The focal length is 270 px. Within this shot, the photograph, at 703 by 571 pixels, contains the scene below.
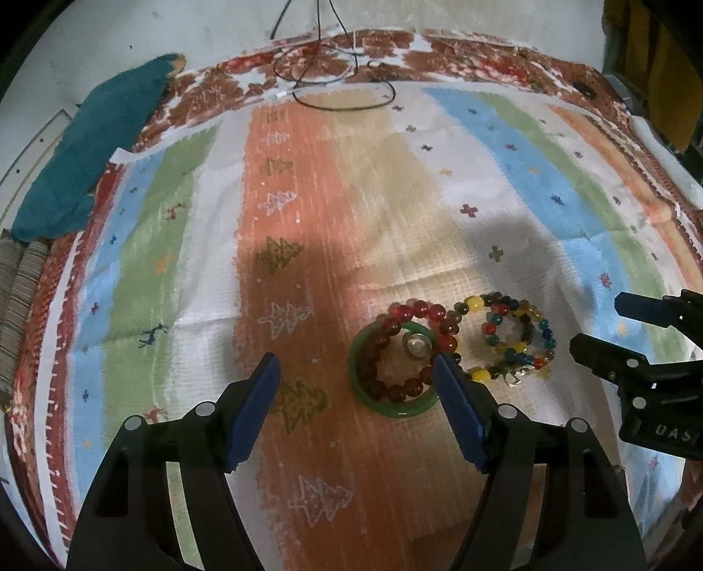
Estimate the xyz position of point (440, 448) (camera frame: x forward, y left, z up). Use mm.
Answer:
(154, -56, -107)

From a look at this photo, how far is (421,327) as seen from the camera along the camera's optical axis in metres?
0.196

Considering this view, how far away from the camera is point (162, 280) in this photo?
0.736ft

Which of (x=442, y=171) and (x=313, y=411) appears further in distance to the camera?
(x=442, y=171)

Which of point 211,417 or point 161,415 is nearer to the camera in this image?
point 211,417

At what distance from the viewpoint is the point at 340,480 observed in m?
0.142

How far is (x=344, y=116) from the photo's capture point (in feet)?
1.118

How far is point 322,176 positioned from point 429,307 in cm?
18.2

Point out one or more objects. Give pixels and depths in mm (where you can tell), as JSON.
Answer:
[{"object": "black cable", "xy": [343, 110]}, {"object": "striped cloth", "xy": [395, 211], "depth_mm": 250}, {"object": "brown floral fabric", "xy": [439, 48]}]

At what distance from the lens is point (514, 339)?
0.186m

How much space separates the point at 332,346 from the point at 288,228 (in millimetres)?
121

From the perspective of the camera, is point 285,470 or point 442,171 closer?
point 285,470

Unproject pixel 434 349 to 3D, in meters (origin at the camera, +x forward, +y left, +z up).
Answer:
(0.188, -0.057, -0.043)

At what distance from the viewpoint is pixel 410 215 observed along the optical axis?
9.70 inches

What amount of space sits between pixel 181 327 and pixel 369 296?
0.541 feet

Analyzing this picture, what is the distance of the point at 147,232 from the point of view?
0.261 metres

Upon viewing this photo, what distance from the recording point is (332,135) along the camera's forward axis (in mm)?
315

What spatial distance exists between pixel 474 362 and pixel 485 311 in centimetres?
4.3
